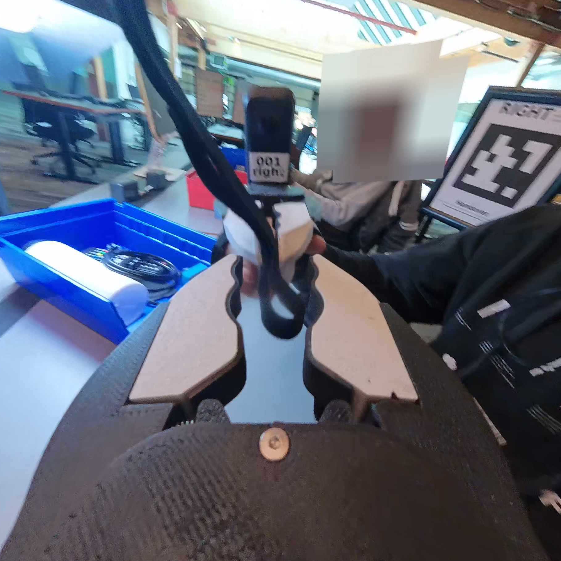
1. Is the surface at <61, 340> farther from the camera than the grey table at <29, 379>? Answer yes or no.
yes
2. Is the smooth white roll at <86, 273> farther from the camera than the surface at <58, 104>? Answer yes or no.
no
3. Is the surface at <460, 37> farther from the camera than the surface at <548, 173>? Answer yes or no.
yes
